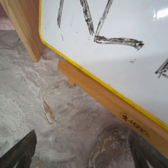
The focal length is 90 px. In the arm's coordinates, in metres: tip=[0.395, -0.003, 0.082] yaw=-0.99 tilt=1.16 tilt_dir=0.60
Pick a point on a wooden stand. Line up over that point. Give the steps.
Wooden stand: pixel (106, 96)
Where the gripper would land: (82, 147)
Gap right in the picture ≈ 0.033 m
Gap up in the picture ≈ 0.047 m
Picture right, in the arm's axes = (cos(yaw), sin(yaw)) = (cos(-0.99), sin(-0.99)) = (0.549, -0.836)
Picture up, in the arm's axes = (-sin(yaw), cos(yaw)) = (0.836, 0.549)
Move = gap right × picture right + gap up × picture up = 0.033 × (0.549, -0.836) + 0.047 × (0.836, 0.549) = (0.057, -0.002) m
Goal = tip + move = (0.395, -0.003) + (0.057, -0.002) = (0.452, -0.005) m
Distance to move = √(0.057² + (-0.002)²) = 0.057 m
Lined up already (within 0.02 m)? 0.057 ≥ 0.02, so no
